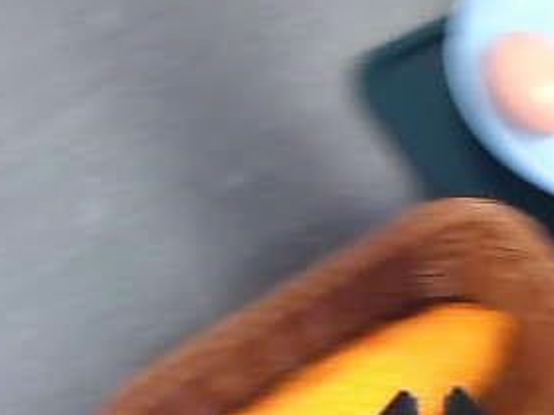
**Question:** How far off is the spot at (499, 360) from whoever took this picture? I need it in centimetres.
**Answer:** 38.6 cm

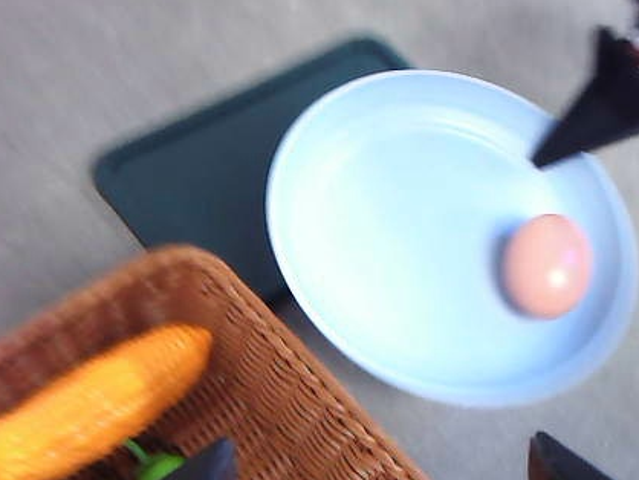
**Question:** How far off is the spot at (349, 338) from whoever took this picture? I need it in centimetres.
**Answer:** 36.8 cm

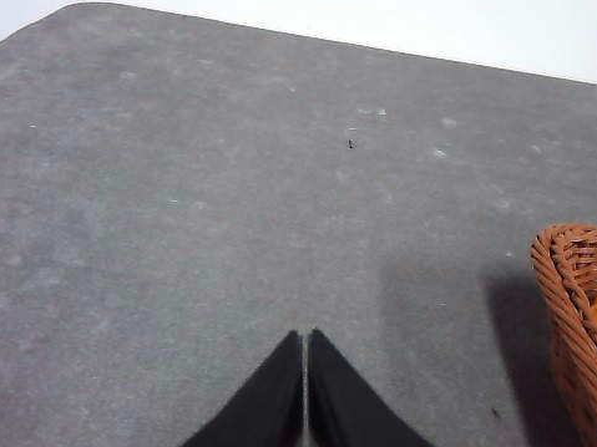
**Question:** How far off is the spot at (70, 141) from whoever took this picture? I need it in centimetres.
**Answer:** 42.2 cm

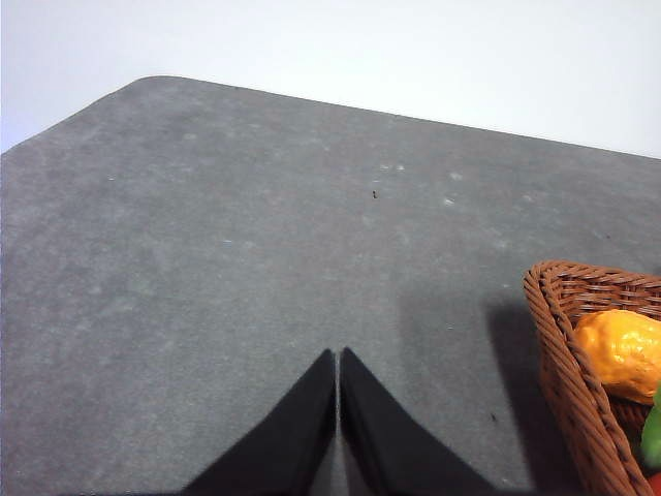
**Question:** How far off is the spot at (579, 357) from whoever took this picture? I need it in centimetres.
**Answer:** 21.9 cm

